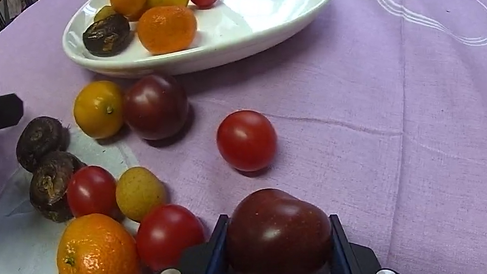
(1) Working right-to-left across the frame, which of the dark red plum and the yellowish fruit near x=139, y=194 gets handled last, the dark red plum or the yellowish fruit near x=139, y=194?
Solution: the yellowish fruit
(2) If the dark red plum rolls and bumps the yellowish fruit near x=139, y=194, does the yellowish fruit near x=139, y=194 get pushed left or right as the camera sees it?
Solution: left
(3) Of the statements the dark red plum is nearer or the lone red tomato near x=246, y=140 is nearer, regarding closeness to the lens, which one is an error?
Solution: the lone red tomato is nearer
(4) Poking the lone red tomato near x=246, y=140 so it drifts away from the smooth orange-yellow fruit near x=98, y=110: left or right side, as the camera sees it?
Solution: left
(5) If the photo is revealed on screen with a downward wipe, which of the dark red plum or the smooth orange-yellow fruit near x=98, y=110 shows up first?
Solution: the smooth orange-yellow fruit
